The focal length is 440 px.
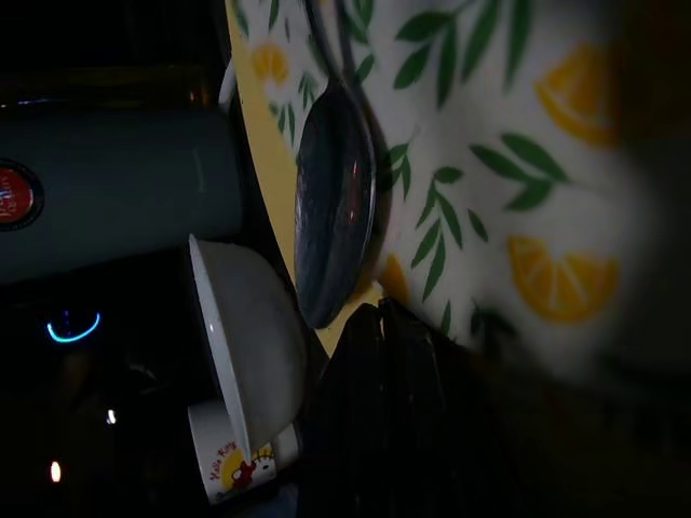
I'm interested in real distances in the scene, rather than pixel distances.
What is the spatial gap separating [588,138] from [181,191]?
339mm

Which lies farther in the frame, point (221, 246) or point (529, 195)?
point (221, 246)

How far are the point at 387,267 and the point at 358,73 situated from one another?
0.150 feet

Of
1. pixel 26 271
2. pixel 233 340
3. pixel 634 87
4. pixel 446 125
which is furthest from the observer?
pixel 26 271

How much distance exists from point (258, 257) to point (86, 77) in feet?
0.828

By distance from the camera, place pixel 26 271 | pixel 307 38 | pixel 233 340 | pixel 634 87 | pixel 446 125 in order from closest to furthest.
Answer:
pixel 634 87 → pixel 446 125 → pixel 307 38 → pixel 233 340 → pixel 26 271

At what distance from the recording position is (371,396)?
0.230 ft

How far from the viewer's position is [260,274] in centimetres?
26.9

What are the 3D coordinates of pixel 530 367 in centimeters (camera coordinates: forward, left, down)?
(7.1, -3.0, 1.8)

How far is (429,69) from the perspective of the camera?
75 mm

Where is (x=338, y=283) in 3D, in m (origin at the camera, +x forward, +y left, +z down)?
(0.118, 0.003, 0.007)

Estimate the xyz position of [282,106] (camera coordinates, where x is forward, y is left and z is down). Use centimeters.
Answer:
(15.4, 2.3, -5.3)

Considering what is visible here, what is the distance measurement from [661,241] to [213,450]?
37.2 cm

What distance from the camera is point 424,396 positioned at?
0.227ft

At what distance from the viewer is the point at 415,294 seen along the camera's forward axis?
9.7cm

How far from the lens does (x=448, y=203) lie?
0.265 feet

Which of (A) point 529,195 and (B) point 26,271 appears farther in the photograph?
(B) point 26,271

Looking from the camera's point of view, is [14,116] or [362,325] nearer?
[362,325]

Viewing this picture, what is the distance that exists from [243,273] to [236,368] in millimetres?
56

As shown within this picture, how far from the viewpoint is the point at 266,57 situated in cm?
15.4

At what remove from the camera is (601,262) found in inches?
2.37

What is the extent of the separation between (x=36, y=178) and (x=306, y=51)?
0.271 m

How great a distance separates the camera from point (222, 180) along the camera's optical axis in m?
0.365
